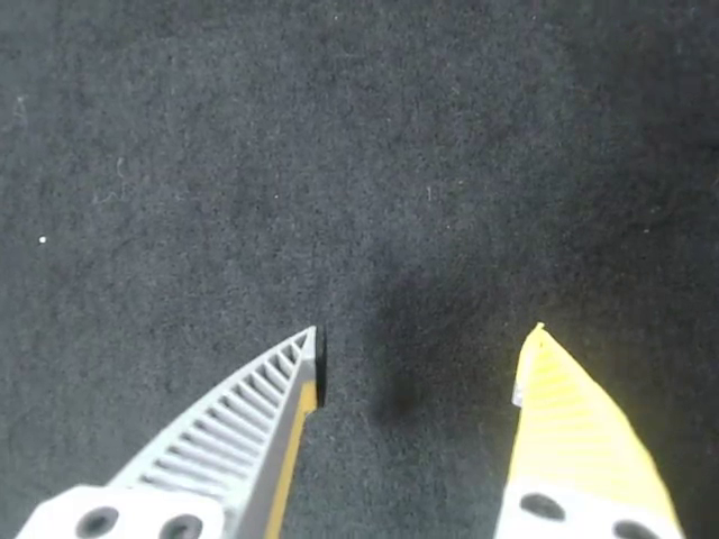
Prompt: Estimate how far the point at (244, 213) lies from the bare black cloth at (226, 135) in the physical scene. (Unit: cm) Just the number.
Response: 2.6

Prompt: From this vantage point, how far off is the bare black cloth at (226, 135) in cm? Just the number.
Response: 15.9

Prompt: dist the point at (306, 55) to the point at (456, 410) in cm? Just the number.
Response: 11.4

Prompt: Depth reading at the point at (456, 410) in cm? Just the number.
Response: 14.1

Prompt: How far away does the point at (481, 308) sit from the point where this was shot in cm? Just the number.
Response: 14.2

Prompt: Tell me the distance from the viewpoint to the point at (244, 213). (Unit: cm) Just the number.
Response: 15.6

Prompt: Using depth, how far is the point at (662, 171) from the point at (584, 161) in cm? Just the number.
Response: 2.0

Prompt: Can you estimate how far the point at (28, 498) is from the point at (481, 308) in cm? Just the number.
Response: 15.1

